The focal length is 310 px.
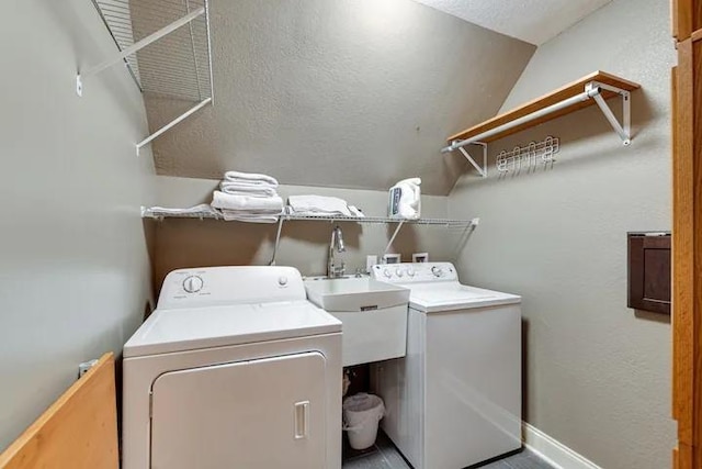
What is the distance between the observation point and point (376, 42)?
67.6 inches

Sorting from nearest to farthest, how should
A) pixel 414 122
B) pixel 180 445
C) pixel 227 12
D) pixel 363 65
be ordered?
pixel 180 445
pixel 227 12
pixel 363 65
pixel 414 122

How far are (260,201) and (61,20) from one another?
3.63ft

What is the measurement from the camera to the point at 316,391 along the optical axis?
1.25 metres

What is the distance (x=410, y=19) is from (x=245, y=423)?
6.73 ft

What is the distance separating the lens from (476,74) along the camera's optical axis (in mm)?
2012

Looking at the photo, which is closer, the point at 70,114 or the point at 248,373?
the point at 70,114

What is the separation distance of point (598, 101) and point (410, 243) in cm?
151

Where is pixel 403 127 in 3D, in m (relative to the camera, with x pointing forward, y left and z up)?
(2.14, -0.36, 0.73)

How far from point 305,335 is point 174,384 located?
18.5 inches

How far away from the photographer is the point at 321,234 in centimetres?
231

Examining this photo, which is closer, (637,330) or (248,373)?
(248,373)

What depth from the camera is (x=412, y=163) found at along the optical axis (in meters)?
2.39

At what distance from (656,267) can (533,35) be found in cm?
148

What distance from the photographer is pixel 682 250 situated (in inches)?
27.0

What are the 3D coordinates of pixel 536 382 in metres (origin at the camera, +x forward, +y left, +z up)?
(1.94, -1.16, -0.92)

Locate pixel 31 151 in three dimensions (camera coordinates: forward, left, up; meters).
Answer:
(0.66, 0.67, 0.18)

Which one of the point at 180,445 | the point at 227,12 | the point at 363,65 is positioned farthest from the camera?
the point at 363,65

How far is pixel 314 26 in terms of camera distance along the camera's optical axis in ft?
5.18

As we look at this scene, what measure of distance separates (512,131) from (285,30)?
5.03ft

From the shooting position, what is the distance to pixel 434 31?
1.76 metres

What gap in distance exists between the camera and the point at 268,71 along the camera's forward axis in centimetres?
167

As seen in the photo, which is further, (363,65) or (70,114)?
(363,65)
